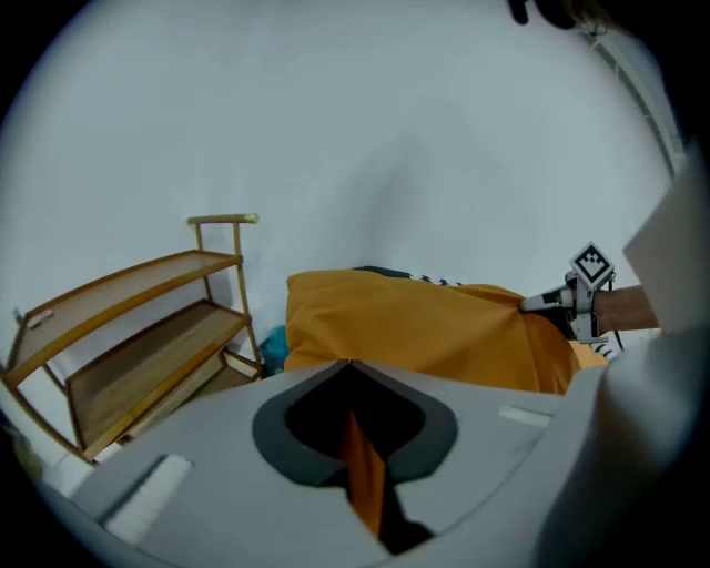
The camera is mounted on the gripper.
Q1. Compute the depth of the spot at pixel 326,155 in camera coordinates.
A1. Looks like 0.489m.

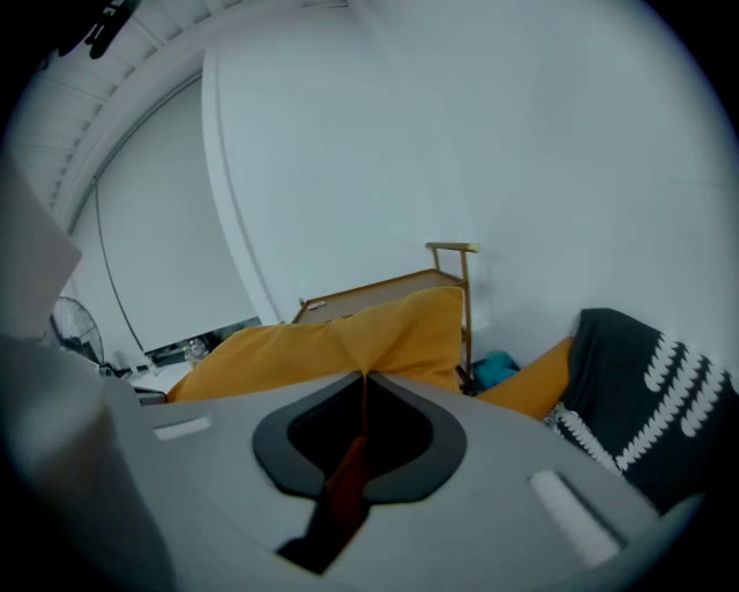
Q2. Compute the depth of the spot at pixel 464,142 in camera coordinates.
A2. Looks like 0.494m.

